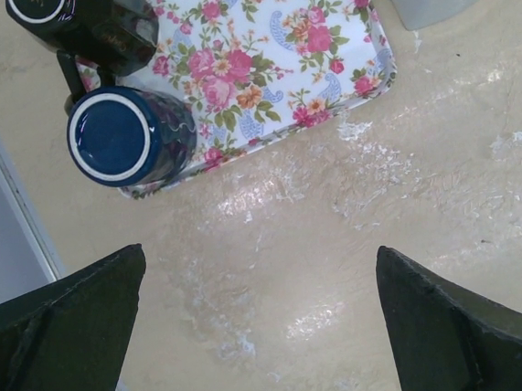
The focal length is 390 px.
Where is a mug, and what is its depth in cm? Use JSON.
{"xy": [131, 134], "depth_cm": 31.6}
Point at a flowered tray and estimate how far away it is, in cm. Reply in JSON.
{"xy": [273, 57], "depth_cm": 37.9}
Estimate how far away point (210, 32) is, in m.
0.382
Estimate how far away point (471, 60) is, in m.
0.361
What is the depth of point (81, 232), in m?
0.428
